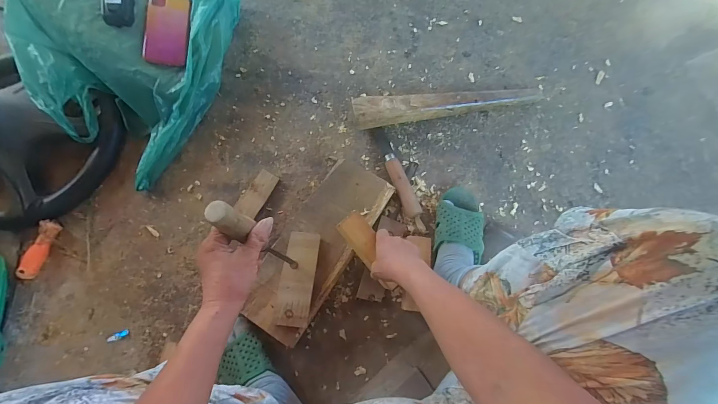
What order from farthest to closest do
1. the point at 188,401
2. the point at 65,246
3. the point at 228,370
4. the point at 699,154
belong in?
the point at 699,154, the point at 65,246, the point at 228,370, the point at 188,401

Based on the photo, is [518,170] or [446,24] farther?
[446,24]

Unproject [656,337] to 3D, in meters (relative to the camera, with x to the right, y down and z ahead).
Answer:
(0.213, 0.097, 0.232)

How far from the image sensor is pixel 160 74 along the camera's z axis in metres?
0.657

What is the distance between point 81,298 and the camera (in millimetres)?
620

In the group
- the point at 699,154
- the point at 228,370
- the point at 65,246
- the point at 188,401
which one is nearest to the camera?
the point at 188,401

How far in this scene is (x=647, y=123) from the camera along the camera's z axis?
2.444 feet

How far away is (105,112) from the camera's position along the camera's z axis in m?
0.679

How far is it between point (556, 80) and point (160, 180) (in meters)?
0.916

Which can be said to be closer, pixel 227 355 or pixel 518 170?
pixel 227 355

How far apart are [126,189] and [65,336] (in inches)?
11.35

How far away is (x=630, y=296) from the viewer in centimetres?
24.4

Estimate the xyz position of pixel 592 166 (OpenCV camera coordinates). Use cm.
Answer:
(51.5, -7.9, 71.7)

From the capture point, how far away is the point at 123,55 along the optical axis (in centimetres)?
64.9

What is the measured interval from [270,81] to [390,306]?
55.4 cm

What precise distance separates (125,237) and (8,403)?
0.431 metres

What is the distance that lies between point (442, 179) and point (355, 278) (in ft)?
0.897

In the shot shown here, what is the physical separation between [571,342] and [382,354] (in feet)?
1.280

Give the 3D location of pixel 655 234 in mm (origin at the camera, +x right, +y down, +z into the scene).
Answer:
(224, 25, 245)

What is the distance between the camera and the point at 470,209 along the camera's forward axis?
2.140 ft

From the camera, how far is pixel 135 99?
66.7cm

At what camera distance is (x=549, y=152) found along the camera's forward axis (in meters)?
0.723
